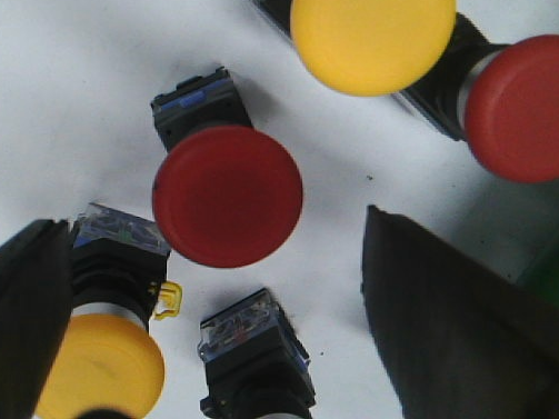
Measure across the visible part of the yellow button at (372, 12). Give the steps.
Actual size: about 3.8 cm
Edges: (291, 12), (455, 12)
Size in pixels = 455 - 291 = 164 px
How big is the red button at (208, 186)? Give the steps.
Actual size: about 3.8 cm
Edges: (163, 164), (293, 229)
Size in pixels = sqrt((293 - 163)^2 + (229 - 164)^2) = 145 px
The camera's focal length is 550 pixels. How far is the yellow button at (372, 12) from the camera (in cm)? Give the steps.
Depth = focal length * actual size / size in pixels = 550 * 3.8 / 164 = 12.7 cm
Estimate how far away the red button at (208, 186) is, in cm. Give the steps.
Depth = focal length * actual size / size in pixels = 550 * 3.8 / 145 = 14.4 cm
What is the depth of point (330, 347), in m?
0.248
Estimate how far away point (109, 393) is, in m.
0.151
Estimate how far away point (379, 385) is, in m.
0.256
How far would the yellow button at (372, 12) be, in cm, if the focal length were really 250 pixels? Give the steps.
Depth = focal length * actual size / size in pixels = 250 * 3.8 / 164 = 5.8 cm
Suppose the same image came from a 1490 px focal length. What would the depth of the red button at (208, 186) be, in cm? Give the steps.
Depth = focal length * actual size / size in pixels = 1490 * 3.8 / 145 = 39.0 cm
